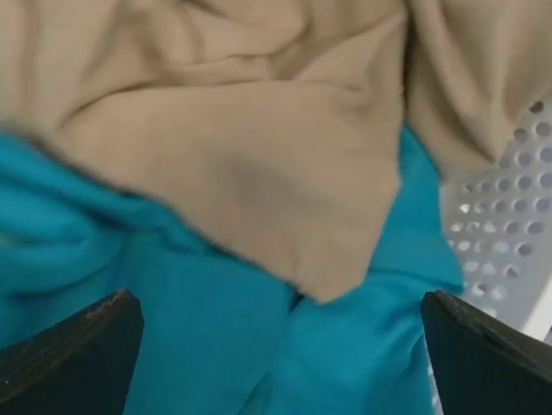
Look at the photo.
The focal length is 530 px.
Measured from the camera, the tan-beige t-shirt at (235, 84) is twenty centimetres away.
Of the teal t-shirt at (249, 368) and the white perforated laundry basket at (531, 218), the more distant from the viewpoint is the white perforated laundry basket.
Measured in 3D, the distance from the teal t-shirt at (249, 368) to the tan-beige t-shirt at (235, 84) is ten centimetres.
The image puts the point at (30, 47) at a depth of nineteen centimetres.
Looking at the point at (22, 288) and the point at (319, 383), the camera sits closer to the point at (22, 288).
Taking the point at (104, 25) as the reference, the point at (436, 183) is farther away by seven centimetres.
From the lens, the point at (439, 39) is about twenty-three centimetres away.
The point at (355, 410) appears at a camera distance of twenty-one centimetres.
